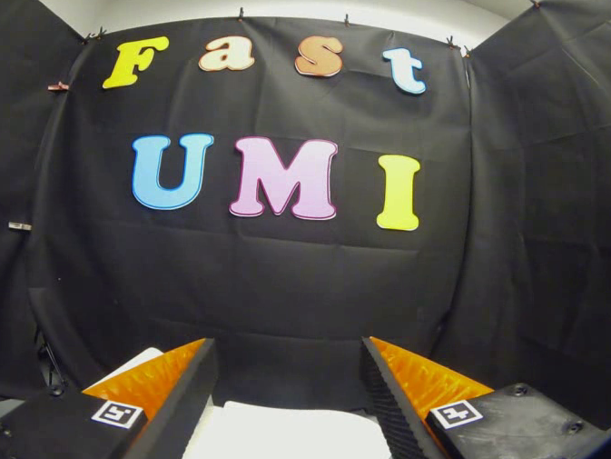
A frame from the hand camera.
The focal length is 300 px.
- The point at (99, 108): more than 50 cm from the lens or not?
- yep
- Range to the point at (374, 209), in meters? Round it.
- 0.98 m, roughly.
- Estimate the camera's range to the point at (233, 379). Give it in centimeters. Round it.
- Somewhere near 91 cm.
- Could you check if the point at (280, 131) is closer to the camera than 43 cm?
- nope
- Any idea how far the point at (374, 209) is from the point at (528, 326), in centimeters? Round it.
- Just about 72 cm.
